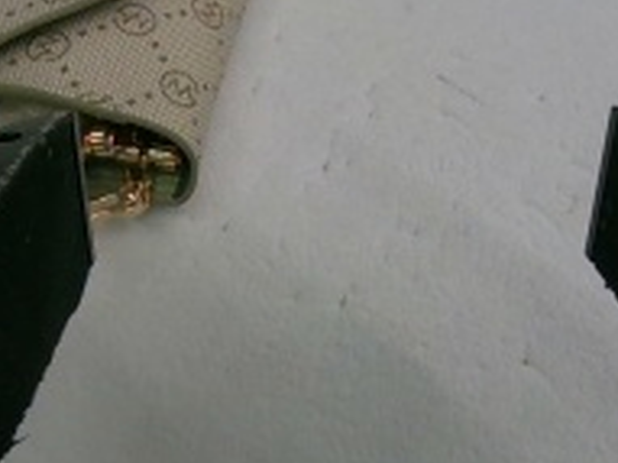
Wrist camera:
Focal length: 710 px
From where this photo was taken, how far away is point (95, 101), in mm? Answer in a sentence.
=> The camera sees point (95, 101) at a depth of 130 mm.
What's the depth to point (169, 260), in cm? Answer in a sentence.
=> In this image, the depth of point (169, 260) is roughly 14.2 cm.
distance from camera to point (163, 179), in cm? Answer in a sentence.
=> Measured from the camera, point (163, 179) is 14.4 cm away.
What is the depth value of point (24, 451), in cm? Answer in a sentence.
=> The distance from the camera to point (24, 451) is 12.0 cm.
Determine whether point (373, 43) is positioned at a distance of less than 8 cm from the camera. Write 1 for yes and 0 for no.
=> 0
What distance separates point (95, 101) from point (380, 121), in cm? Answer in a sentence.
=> The straight-line distance between point (95, 101) and point (380, 121) is 6.9 cm.
